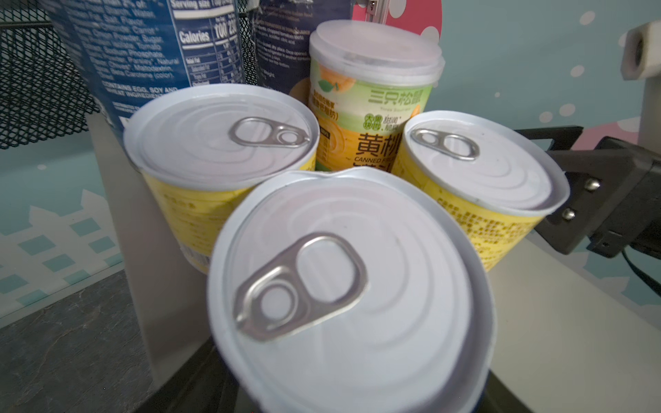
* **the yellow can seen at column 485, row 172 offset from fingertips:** right: 68 mm, then up: 51 mm, then forward: 34 mm
